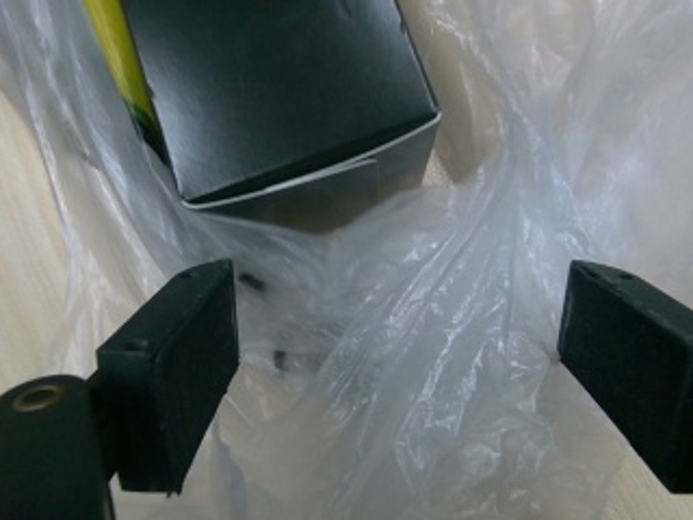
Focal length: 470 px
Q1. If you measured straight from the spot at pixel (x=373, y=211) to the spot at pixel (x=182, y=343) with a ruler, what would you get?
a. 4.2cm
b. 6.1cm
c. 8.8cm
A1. b

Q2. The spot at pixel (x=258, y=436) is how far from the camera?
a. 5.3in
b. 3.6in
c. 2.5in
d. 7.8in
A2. a

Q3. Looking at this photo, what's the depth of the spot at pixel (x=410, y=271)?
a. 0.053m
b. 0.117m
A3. b

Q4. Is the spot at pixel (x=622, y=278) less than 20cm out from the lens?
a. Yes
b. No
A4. a

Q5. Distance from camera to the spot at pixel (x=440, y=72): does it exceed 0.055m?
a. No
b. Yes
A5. b

